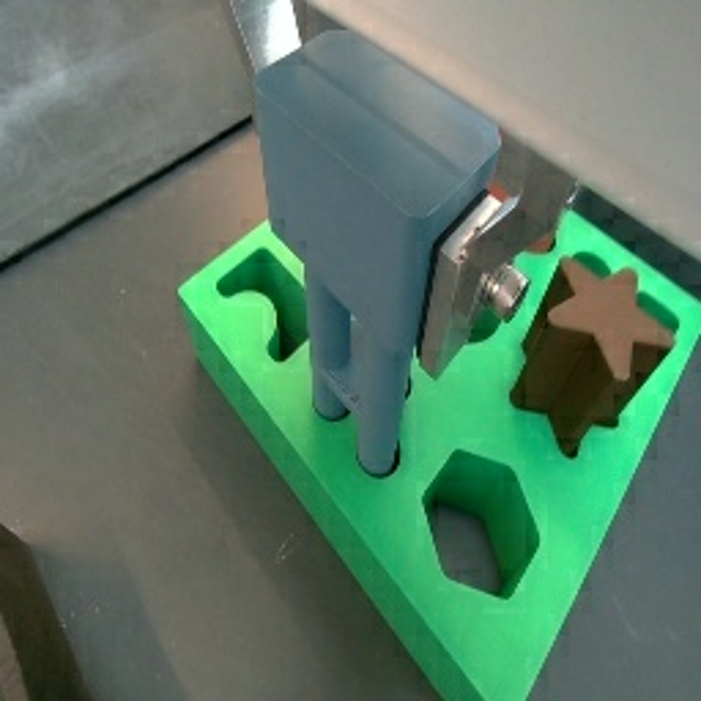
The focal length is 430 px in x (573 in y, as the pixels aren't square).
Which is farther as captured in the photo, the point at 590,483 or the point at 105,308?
the point at 105,308

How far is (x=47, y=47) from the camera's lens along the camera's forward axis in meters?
0.330

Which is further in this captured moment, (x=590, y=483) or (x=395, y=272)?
(x=590, y=483)

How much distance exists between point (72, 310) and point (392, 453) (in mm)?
247

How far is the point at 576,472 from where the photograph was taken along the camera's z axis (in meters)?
0.205

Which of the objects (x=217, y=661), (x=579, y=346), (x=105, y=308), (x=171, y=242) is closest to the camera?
(x=579, y=346)

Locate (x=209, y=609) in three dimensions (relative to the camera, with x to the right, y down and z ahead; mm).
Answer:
(-68, 99, 217)

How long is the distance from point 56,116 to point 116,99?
46mm

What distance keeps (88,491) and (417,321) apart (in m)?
0.212

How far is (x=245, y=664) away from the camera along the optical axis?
8.13 inches

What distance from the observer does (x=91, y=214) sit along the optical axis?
345 mm

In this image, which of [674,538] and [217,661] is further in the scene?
[674,538]

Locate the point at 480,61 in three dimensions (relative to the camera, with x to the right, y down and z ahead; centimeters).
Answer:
(2.3, -3.6, 7.0)

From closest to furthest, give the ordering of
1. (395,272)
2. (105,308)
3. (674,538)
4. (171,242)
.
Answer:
(395,272), (674,538), (105,308), (171,242)

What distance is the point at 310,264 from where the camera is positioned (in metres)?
0.152

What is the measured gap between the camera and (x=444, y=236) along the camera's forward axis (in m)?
0.114

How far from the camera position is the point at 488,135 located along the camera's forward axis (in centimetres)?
11.7

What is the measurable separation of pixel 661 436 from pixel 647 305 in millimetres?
66

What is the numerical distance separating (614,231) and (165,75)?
0.393 meters

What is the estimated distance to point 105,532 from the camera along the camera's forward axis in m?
0.232

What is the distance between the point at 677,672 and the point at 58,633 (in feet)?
0.997

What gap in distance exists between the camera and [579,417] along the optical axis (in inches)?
7.61

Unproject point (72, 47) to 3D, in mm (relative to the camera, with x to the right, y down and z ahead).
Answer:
(-216, -181, 338)
